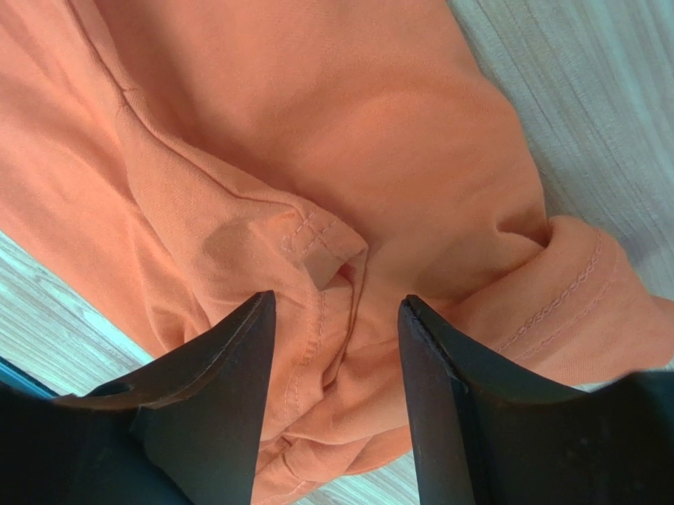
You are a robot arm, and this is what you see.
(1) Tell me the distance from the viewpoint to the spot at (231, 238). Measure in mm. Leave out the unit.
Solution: 145
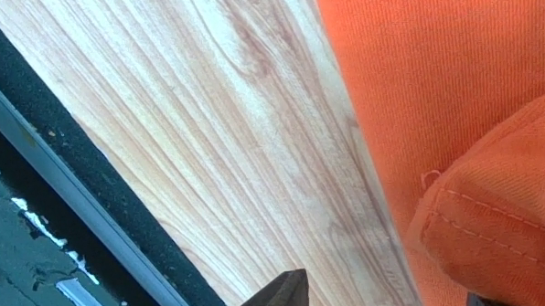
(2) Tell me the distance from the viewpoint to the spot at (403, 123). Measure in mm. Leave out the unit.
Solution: 127
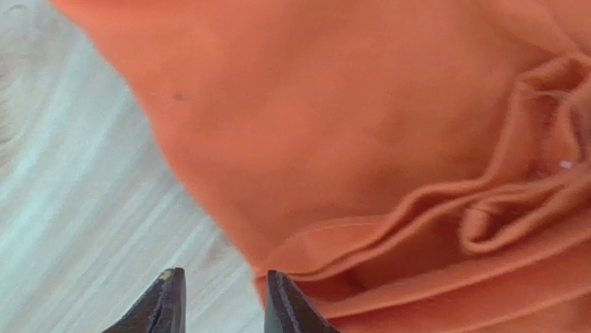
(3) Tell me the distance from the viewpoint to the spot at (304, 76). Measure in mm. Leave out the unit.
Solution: 190
